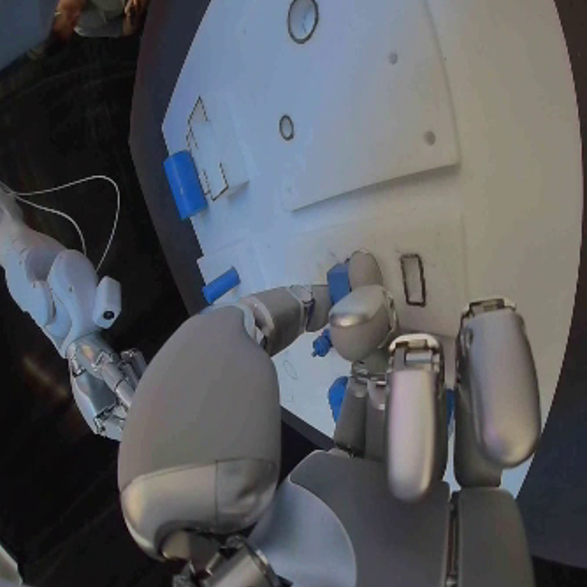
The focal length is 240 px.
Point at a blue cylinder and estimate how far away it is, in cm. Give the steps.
Location: (180, 171)
Edge pixels: (174, 153), (194, 213)
Size in pixels = sqrt((194 - 174)^2 + (213 - 153)^2) = 63 px
Real size: about 5.8 cm
Depth = focal length * real size / size in pixels = 240 * 5.8 / 63 = 22.1 cm
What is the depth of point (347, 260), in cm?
13.7
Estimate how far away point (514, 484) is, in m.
0.126
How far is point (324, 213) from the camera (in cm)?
14.3
